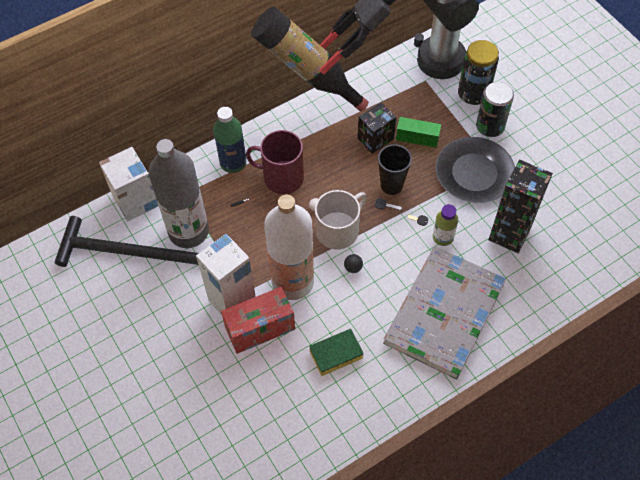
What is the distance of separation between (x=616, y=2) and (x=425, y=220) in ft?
5.259

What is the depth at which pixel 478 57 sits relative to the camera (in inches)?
75.95

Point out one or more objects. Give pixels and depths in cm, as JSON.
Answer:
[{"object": "block", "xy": [418, 132], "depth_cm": 195.9}, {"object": "box", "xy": [376, 127], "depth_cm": 191.8}]

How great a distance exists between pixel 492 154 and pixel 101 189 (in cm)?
111.1

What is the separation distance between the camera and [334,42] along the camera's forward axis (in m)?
2.555

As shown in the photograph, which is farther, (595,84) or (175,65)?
(175,65)

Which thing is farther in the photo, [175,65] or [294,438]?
[175,65]

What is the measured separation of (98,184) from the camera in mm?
2445

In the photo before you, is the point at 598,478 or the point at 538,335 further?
the point at 598,478

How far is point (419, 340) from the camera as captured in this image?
1738 mm

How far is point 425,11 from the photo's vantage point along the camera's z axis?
2695 millimetres

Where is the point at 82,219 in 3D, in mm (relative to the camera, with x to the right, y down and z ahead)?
(-512, -44, 1910)

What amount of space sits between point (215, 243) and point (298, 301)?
0.248 meters

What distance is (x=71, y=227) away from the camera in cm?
187.0

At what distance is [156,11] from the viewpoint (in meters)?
2.070

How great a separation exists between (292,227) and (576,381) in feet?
2.070

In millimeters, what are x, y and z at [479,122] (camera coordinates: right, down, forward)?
(357, -263, 1985)

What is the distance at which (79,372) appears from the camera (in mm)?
1740
